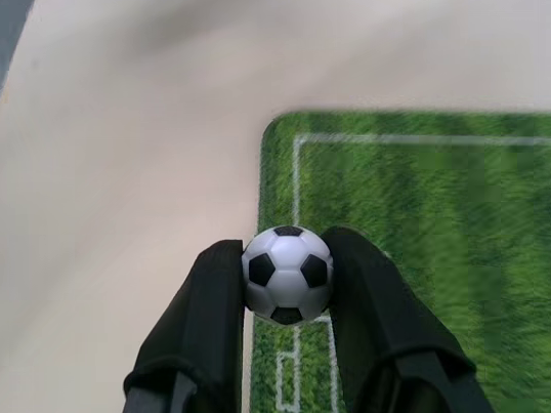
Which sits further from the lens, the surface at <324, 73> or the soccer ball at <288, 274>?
The surface at <324, 73> is farther.

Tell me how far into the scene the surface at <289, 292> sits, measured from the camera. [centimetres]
8.2 centimetres, roughly.

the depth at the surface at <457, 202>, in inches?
It's about 6.1 inches away.

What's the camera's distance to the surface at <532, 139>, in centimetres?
It's roughly 16.7 centimetres from the lens.

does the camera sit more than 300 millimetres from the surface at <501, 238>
Nope

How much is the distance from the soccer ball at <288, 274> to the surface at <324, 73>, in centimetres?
About 13.1 centimetres, straight-line.

